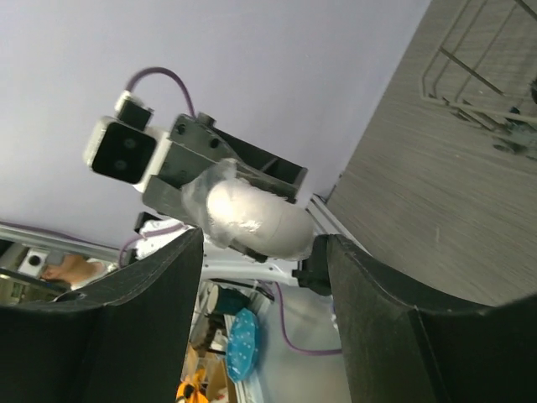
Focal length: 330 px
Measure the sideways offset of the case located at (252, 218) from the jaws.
Left by 0.2 in
